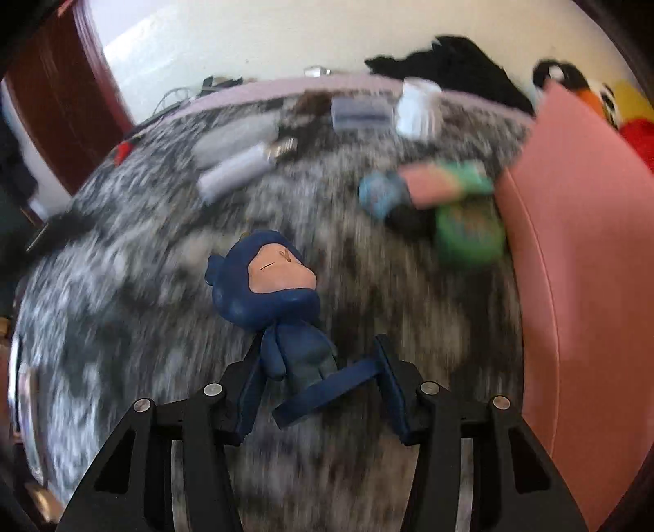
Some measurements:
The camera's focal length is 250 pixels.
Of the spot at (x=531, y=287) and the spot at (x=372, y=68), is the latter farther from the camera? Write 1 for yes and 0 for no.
1
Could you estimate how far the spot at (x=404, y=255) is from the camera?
162mm.
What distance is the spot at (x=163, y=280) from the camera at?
171mm.
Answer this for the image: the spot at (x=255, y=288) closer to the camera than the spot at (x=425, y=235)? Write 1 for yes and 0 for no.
1
